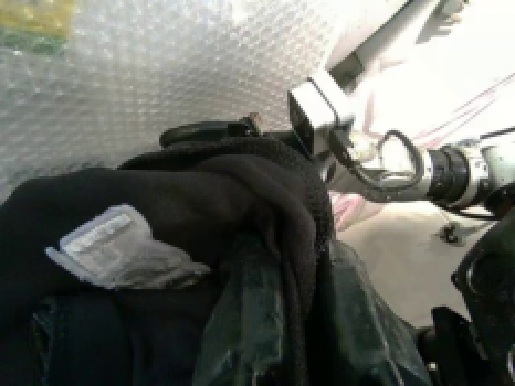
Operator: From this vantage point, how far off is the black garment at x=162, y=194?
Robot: The camera is 8.5 cm from the black garment at x=162, y=194.
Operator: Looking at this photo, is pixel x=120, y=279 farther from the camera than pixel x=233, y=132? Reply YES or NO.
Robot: NO
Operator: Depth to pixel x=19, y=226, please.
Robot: Pixel x=19, y=226 sits about 8.8 cm away.
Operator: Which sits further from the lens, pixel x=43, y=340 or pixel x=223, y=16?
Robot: Probably pixel x=223, y=16.
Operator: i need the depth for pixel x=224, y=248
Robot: Looks like 8.9 cm.
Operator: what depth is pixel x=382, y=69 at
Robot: The camera is 50.3 cm from pixel x=382, y=69.
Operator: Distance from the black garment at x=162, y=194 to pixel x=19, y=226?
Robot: I'd say 4.0 cm.
